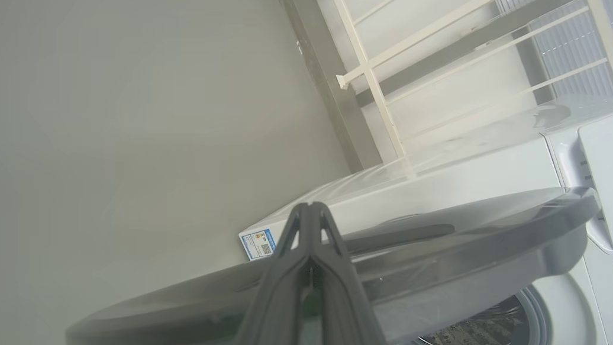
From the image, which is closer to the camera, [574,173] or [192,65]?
[574,173]

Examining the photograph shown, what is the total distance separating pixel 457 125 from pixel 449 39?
0.328 meters

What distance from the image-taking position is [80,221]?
20.86 inches

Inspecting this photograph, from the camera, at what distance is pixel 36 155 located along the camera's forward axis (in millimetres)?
509

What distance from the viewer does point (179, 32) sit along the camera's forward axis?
2.775ft

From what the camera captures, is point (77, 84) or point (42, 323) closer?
point (42, 323)

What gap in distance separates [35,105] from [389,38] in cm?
112.0

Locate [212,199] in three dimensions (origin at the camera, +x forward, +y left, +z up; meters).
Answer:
(0.750, 0.239, -0.069)

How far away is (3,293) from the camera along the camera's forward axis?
0.425 metres

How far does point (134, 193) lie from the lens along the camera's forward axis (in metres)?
0.616

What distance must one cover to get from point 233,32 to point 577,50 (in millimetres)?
1165

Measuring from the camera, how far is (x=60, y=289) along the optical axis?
1.567ft

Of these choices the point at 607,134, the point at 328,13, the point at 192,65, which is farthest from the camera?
the point at 328,13

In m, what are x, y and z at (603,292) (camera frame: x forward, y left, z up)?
(0.378, -0.414, -0.168)

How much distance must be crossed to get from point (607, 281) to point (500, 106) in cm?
82.1

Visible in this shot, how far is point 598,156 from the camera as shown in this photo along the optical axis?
1.102ft

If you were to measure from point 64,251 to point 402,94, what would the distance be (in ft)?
3.781

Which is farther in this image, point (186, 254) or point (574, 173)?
point (186, 254)

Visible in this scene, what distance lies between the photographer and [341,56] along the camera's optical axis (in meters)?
1.295

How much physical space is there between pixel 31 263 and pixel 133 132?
0.311 metres

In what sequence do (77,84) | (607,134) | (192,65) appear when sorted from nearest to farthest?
(607,134) < (77,84) < (192,65)

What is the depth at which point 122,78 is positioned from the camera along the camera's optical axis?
2.222 feet

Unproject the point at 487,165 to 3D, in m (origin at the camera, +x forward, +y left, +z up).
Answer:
(0.424, -0.273, 0.009)
